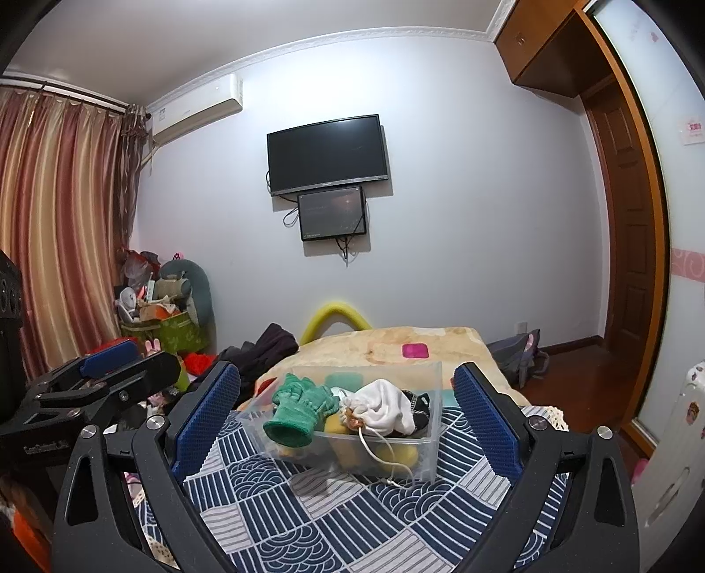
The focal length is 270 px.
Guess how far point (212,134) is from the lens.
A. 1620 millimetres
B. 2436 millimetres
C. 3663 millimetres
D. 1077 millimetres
A

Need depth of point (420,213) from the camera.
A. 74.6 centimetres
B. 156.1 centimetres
B

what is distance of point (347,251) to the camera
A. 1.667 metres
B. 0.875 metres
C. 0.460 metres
A

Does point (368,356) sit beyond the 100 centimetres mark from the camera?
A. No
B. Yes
A

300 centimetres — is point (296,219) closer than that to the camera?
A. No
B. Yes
B

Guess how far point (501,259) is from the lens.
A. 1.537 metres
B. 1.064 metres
A

